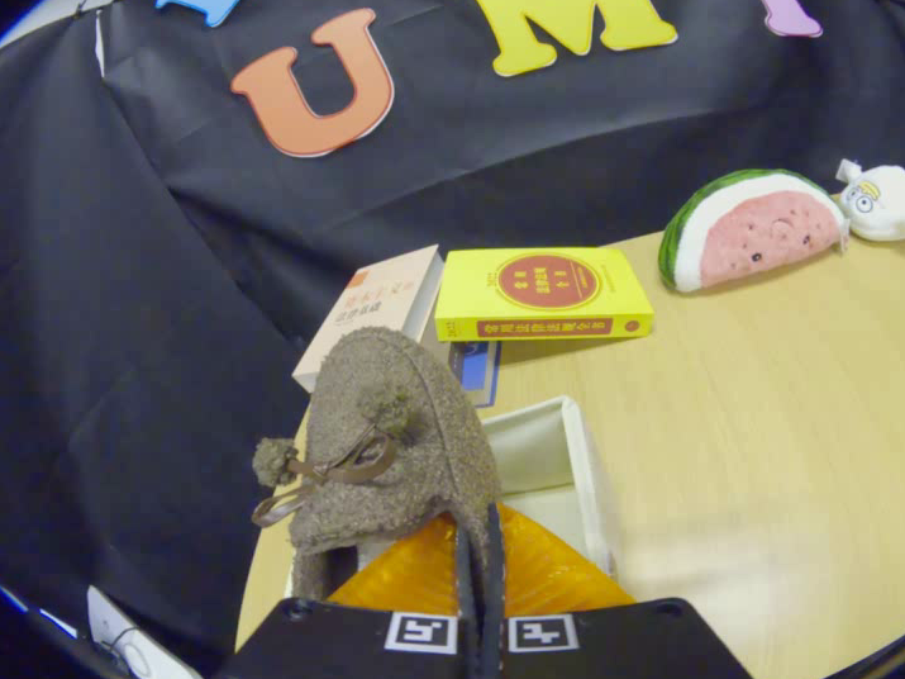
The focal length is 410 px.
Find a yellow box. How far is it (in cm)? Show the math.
Position in the image: (520, 293)
Edges: (438, 296), (643, 291)
Apparent size = √((643 − 438)² + (296 − 291)²) = 205 px
True size ≈ 26.4 cm
Depth = focal length × true size ÷ apparent size = 410 × 26.4 ÷ 205 = 52.8 cm
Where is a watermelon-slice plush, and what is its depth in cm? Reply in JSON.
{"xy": [757, 221], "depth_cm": 43.6}
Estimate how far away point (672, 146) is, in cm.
65.9
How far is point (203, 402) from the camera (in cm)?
75.7
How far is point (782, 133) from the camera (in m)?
0.600
